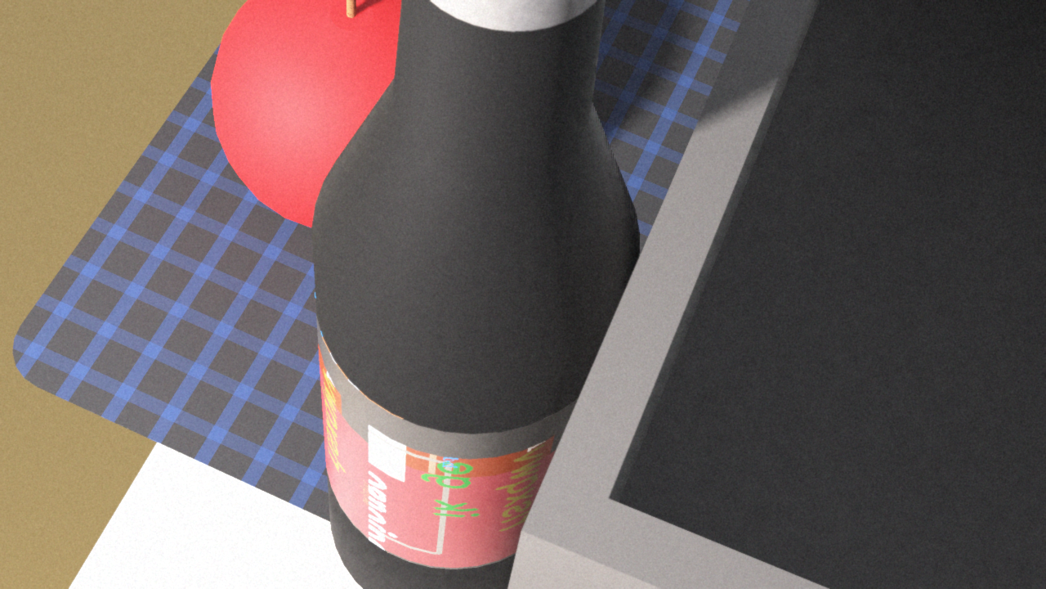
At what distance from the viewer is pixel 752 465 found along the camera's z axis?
1.356 feet

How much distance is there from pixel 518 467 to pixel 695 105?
7.76 inches

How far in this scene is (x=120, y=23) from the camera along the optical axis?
1.51m

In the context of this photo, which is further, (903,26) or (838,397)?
(903,26)

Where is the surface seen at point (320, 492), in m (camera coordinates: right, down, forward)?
(-0.052, 0.051, 0.402)

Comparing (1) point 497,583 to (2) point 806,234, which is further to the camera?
(2) point 806,234

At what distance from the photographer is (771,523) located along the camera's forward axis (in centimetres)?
40.6

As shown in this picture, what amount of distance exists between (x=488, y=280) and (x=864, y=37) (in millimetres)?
273

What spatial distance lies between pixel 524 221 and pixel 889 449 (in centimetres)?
20.6

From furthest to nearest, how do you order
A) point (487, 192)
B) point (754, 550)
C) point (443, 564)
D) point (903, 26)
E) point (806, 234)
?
point (903, 26)
point (806, 234)
point (754, 550)
point (443, 564)
point (487, 192)

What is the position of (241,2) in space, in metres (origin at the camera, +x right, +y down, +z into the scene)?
(-0.278, -0.288, 1.531)

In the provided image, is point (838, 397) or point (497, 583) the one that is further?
point (838, 397)

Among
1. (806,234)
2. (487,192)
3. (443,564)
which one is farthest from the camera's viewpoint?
(806,234)

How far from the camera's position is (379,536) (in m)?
0.35

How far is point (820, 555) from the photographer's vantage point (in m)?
0.40

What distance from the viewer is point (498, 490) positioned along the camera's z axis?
31.5 centimetres

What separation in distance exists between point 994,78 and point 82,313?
0.28 m

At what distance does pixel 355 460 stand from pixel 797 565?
13.7 cm

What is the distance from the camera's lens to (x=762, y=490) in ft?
1.35

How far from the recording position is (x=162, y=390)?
0.41m

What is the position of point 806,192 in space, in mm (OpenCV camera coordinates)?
(84, -30, 458)

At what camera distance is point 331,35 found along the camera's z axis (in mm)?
388

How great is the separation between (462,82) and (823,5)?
0.980ft
